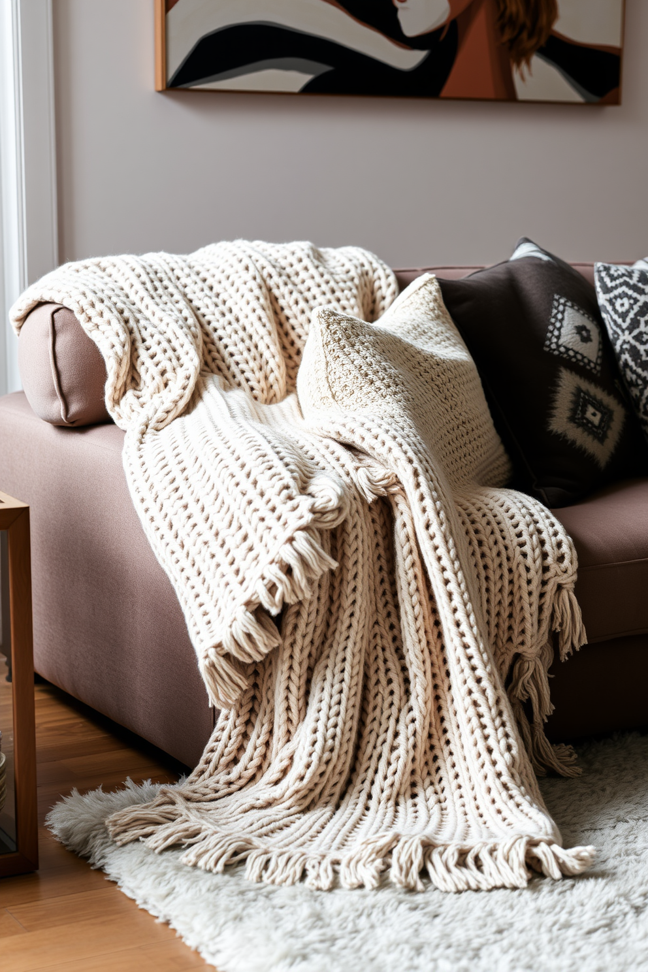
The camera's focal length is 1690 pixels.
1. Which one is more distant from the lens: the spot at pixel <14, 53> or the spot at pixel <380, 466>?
The spot at pixel <14, 53>
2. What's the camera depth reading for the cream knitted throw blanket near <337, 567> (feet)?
9.1 ft
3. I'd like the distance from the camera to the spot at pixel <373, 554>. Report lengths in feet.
9.4 ft
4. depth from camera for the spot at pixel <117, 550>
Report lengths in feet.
10.1 ft
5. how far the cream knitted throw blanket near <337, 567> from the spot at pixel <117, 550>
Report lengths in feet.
1.6 ft
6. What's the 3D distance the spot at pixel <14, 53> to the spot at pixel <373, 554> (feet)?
6.1 ft
